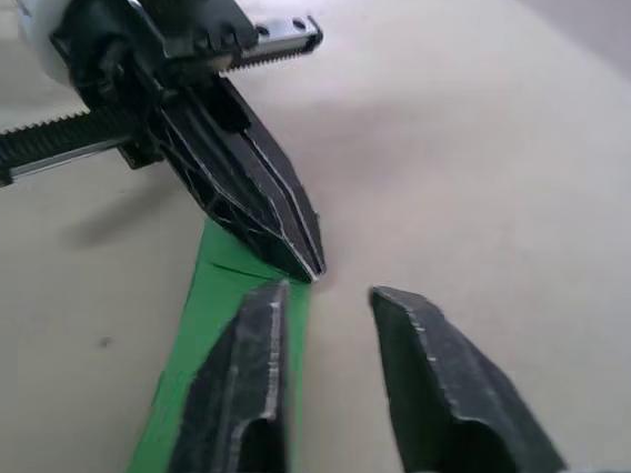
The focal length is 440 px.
Of the surface at x=241, y=375 and the surface at x=564, y=424, the more distant from the viewpoint is the surface at x=564, y=424.
For the surface at x=156, y=424 versus the surface at x=149, y=112, the deeper object is the surface at x=149, y=112.
In this image, the depth of the surface at x=262, y=241 is roughly 13.6 centimetres.
From the viewpoint of this photo, the surface at x=170, y=318 is 13.1 centimetres away.
Relative to the camera, the surface at x=160, y=1 sits at a depth of 11.8 centimetres.
In the real scene, the surface at x=262, y=241 and the surface at x=149, y=112 are separated by 5.2 centimetres, point to point.
